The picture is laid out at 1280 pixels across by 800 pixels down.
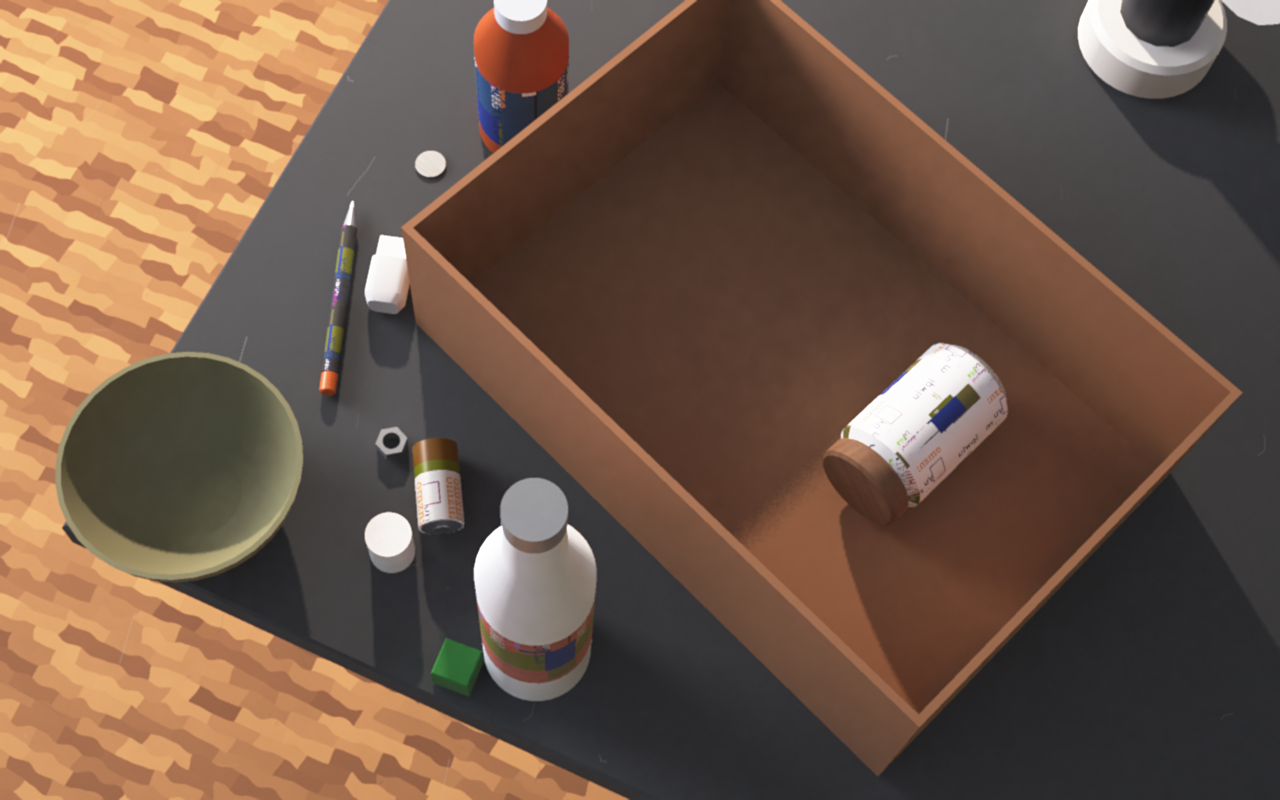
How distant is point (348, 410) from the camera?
1.053 meters

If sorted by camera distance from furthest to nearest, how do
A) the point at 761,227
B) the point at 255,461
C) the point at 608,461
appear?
the point at 761,227
the point at 255,461
the point at 608,461

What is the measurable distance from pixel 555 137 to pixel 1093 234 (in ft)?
1.155

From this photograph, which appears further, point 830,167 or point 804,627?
point 830,167

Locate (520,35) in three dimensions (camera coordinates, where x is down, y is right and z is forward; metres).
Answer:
(-0.209, -0.068, 1.022)

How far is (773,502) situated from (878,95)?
0.793 ft

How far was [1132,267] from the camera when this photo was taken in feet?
3.661

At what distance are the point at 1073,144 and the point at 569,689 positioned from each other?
1.583ft

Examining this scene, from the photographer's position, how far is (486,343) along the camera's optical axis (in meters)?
0.993

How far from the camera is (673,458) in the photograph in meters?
1.047

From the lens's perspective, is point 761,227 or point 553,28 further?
point 761,227

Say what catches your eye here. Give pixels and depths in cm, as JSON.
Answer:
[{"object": "pen", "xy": [339, 305], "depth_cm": 106.9}, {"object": "cap", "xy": [390, 542], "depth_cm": 99.0}]

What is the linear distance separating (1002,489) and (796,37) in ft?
0.956

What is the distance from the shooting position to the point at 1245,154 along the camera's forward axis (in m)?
1.153

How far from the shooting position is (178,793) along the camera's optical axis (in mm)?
1831

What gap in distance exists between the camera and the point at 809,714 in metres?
0.994

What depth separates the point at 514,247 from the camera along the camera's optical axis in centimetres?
109.6

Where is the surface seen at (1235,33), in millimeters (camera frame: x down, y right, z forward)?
(-245, 398, 1190)
